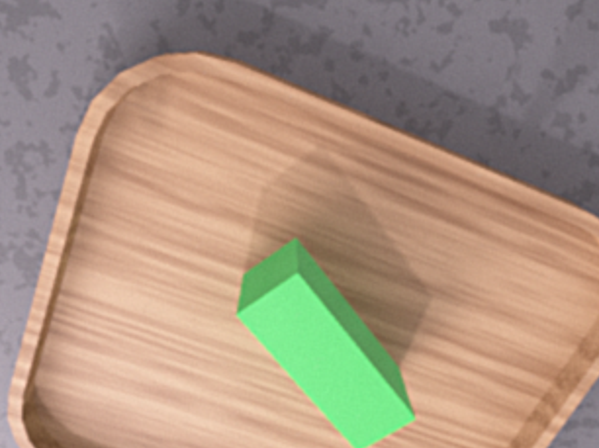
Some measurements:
The camera sees the surface at 466,315 at a depth of 199 mm.
The image puts the block located at 323,345 at a depth of 169 mm.
The surface at 588,34 sits 173 mm from the camera.
Seen from the camera, the tray located at 398,251 lies at a depth of 191 mm.
Given the surface at 435,357 and the surface at 382,403, the farther one from the lens is the surface at 435,357.
In camera coordinates, the surface at 347,6 has a depth of 169 mm.
Looking through the camera, the surface at 280,57 is about 173 mm away.
Measured from the camera, the surface at 347,360 is 171 mm away.
